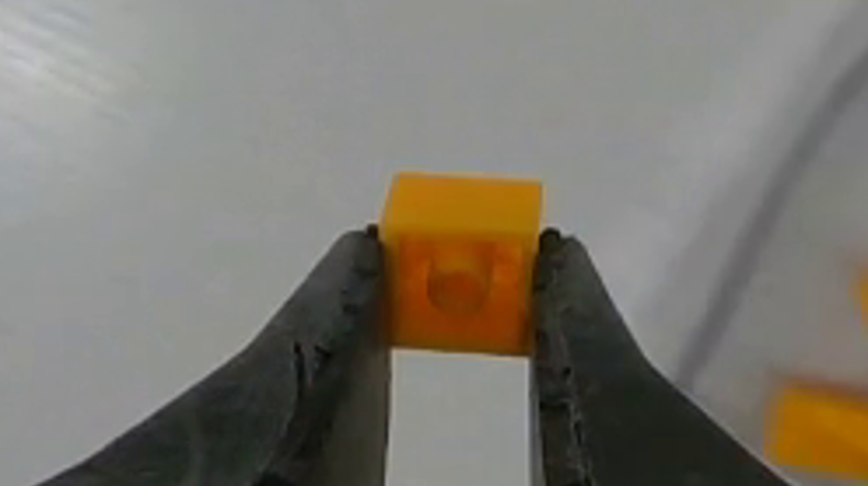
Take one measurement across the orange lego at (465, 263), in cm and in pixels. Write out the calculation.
Actual span: about 1.4 cm
Edges: (391, 259), (531, 268)
Apparent span = sqrt((531 - 391)^2 + (268 - 259)^2) = 140 px
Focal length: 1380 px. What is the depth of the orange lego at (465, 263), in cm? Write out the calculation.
Distance = focal length * actual span / apparent span = 1380 * 1.4 / 140 = 13.8 cm
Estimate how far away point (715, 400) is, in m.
0.32
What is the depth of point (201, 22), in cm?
30.8
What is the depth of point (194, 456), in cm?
8.6
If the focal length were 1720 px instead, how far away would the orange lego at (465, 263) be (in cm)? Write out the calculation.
Distance = focal length * actual span / apparent span = 1720 * 1.4 / 140 = 17.2 cm
